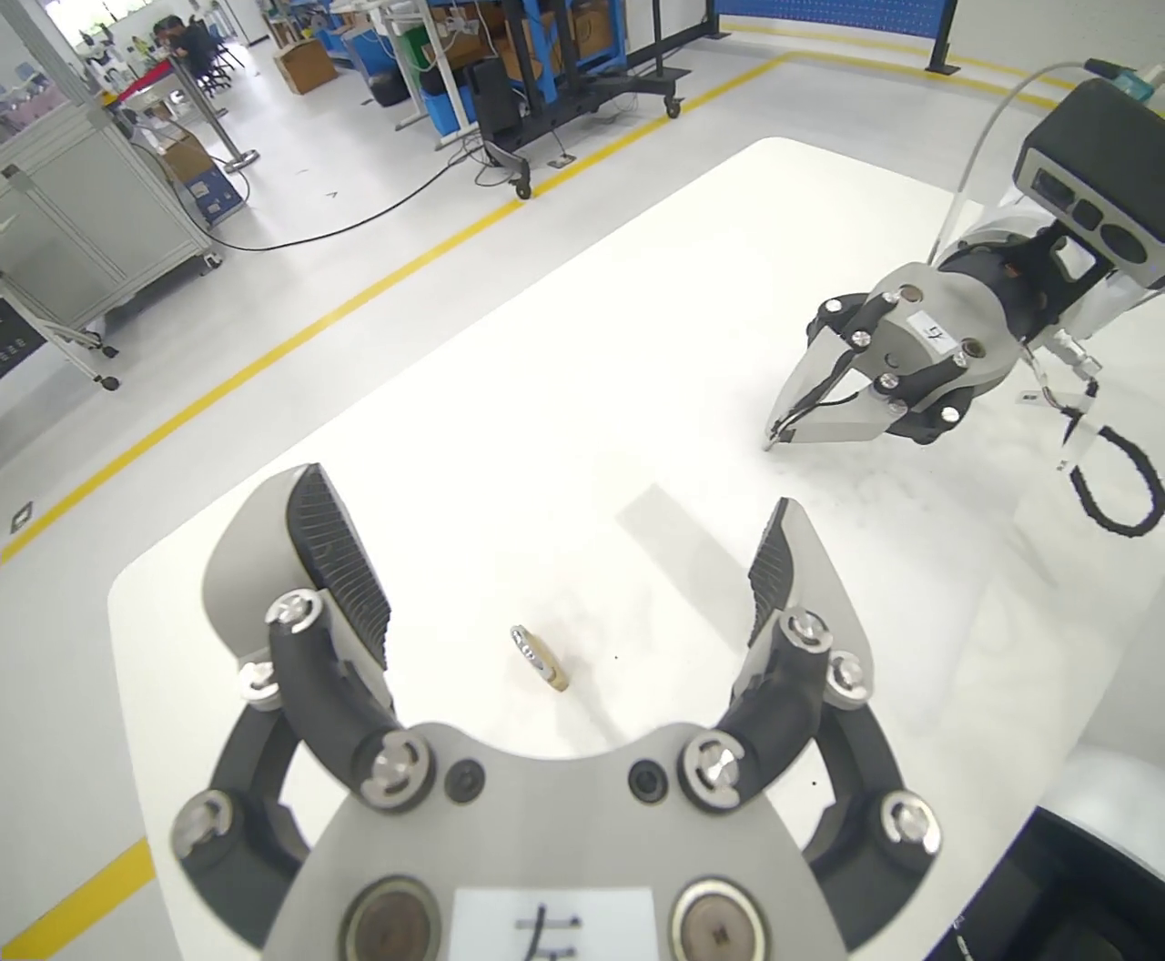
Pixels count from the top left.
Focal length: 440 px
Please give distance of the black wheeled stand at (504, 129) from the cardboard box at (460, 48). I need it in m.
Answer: Looks like 0.907 m.
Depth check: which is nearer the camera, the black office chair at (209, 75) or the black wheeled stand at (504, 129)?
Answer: That would be the black wheeled stand.
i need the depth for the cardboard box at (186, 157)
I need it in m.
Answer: The cardboard box at (186, 157) sits about 2.672 m away.
